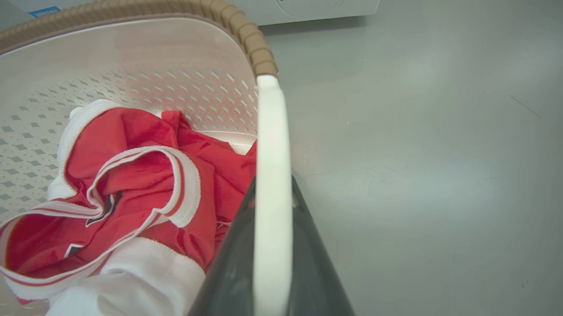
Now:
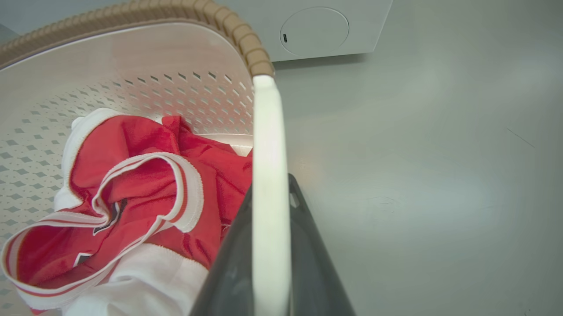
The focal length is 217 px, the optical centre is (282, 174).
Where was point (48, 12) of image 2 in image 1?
out of view
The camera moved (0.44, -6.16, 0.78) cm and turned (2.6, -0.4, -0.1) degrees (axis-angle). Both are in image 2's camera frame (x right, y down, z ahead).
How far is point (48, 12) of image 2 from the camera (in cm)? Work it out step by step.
In image 1: out of view, so can't triangulate
Depth ~ 31.2 cm
